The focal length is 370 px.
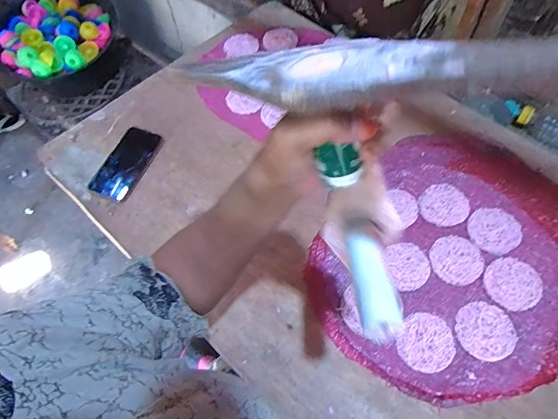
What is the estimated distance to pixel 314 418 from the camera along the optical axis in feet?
1.590

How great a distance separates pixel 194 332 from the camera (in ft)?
1.294

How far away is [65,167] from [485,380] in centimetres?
76.0

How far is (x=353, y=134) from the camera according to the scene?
217 mm

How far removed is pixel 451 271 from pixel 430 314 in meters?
0.079

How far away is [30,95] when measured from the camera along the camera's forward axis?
4.399 ft

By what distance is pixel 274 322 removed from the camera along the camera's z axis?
0.549 metres

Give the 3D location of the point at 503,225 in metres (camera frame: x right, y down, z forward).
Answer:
(0.355, 0.025, 0.587)

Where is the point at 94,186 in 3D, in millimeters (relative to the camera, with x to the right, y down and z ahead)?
(-328, -40, 661)

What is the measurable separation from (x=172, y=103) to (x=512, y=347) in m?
0.710

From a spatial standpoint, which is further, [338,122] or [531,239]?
[531,239]

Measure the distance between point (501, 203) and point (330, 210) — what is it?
42.6cm

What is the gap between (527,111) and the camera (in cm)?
77.9

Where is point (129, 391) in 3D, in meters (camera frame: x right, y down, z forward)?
(-0.097, 0.118, 0.240)

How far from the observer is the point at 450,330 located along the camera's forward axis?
0.513 meters

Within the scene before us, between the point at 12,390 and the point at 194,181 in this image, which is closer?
the point at 12,390

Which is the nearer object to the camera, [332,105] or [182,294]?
[332,105]

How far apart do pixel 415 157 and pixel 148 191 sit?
19.08 inches

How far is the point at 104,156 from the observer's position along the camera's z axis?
0.698 m

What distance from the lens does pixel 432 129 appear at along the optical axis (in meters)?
0.710

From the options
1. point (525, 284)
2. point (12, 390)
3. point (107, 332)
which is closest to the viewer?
point (12, 390)

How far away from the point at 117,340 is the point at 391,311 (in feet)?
0.649

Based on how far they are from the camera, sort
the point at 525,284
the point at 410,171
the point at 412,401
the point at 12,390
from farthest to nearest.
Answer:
the point at 410,171
the point at 525,284
the point at 412,401
the point at 12,390
